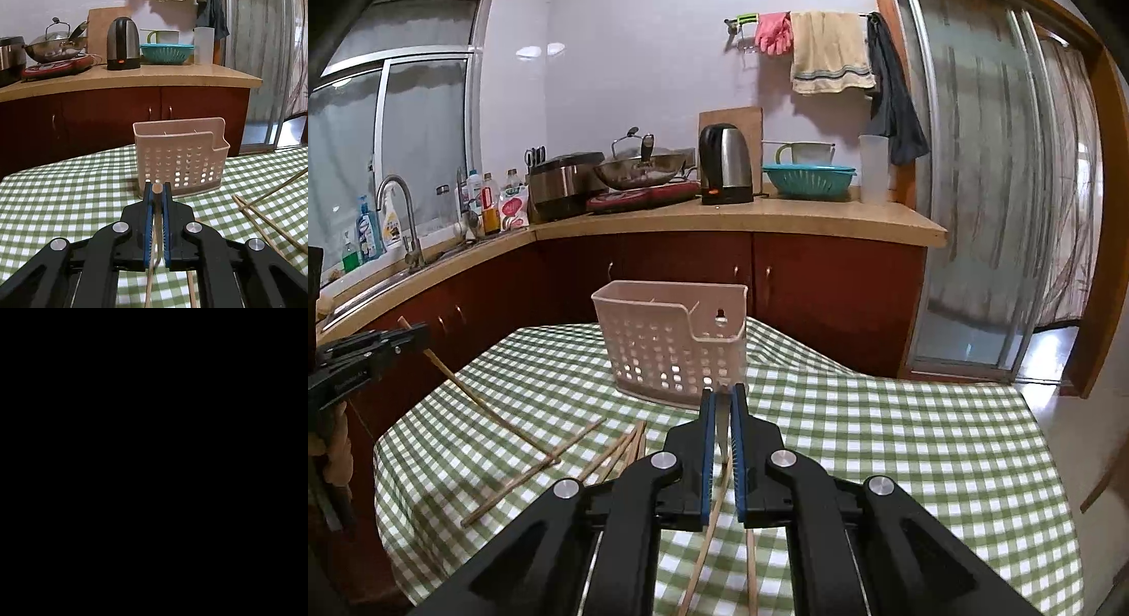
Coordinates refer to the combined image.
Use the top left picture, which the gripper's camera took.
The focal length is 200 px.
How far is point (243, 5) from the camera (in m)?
1.28
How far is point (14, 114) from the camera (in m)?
0.64
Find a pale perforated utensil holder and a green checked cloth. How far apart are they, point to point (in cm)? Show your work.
Pale perforated utensil holder: at (179, 157), depth ≈ 35.7 cm
Green checked cloth: at (55, 195), depth ≈ 39.1 cm
Offset in the image plane ≈ 28.5 cm
Depth offset = 39.1 - 35.7 = 3.4 cm
Straight-line distance = sqrt(offset in the image plane^2 + depth offset^2) = sqrt(28.5^2 + 3.4^2) = 28.7 cm
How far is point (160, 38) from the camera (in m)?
0.94
